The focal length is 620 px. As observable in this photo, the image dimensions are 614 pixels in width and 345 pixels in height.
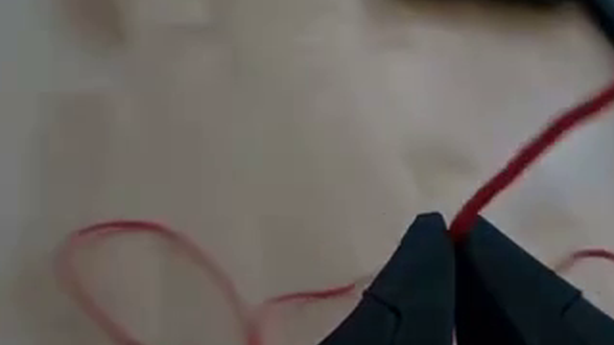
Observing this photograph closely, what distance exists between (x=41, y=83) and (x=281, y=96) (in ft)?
0.376

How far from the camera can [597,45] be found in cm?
44.4

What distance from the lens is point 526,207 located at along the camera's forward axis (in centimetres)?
32.6

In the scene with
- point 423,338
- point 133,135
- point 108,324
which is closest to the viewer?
point 423,338

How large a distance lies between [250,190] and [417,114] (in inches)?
4.44

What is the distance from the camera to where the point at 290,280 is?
10.70 inches

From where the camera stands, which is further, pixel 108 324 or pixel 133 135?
pixel 133 135

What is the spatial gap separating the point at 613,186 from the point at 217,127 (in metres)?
0.229

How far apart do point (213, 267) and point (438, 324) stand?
211 mm

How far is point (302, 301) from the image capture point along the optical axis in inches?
10.51

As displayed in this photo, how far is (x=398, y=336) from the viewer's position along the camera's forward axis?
6.4cm

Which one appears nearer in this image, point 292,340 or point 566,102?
point 292,340

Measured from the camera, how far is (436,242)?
0.296 ft

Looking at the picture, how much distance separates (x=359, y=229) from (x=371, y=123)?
70 mm

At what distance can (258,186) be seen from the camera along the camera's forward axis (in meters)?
0.299

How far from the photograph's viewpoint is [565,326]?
2.51 inches

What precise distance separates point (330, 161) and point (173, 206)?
0.080m

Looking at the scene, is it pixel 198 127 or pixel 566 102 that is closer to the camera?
pixel 198 127

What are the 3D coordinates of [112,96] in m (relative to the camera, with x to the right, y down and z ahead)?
(-0.093, -0.037, 0.314)

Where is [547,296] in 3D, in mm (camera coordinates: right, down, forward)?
(28, 15, 71)

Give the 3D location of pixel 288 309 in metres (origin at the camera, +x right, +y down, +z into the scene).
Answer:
(-0.006, 0.056, 0.263)

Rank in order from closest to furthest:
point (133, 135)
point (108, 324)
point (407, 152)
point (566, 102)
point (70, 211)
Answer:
point (108, 324), point (70, 211), point (133, 135), point (407, 152), point (566, 102)

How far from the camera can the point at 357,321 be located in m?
0.068
